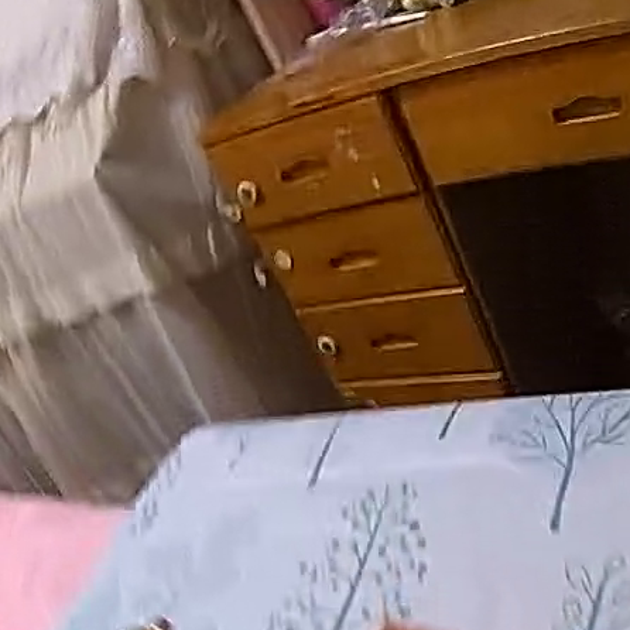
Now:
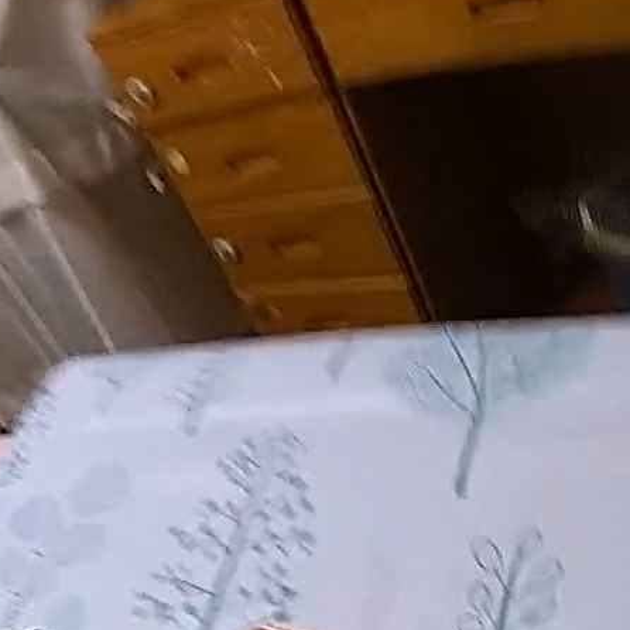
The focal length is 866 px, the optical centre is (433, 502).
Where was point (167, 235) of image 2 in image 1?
[272, 331]
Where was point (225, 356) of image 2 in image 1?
[343, 423]
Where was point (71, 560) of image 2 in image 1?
[204, 593]
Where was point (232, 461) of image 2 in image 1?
[354, 508]
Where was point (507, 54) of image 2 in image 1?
[589, 157]
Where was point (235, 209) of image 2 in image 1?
[337, 307]
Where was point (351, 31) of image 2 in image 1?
[443, 135]
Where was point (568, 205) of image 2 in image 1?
out of view
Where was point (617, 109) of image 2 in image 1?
out of view
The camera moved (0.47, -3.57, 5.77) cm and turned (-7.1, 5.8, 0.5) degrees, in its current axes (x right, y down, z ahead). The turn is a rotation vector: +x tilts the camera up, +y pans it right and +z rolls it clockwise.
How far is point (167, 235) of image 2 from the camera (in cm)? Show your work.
In image 1: (272, 331)
Lens distortion: too large to triangulate
Estimated depth ≈ 132.9 cm
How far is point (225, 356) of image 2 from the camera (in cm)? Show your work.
In image 1: (343, 423)
Lens distortion: too large to triangulate
Estimated depth ≈ 48.1 cm
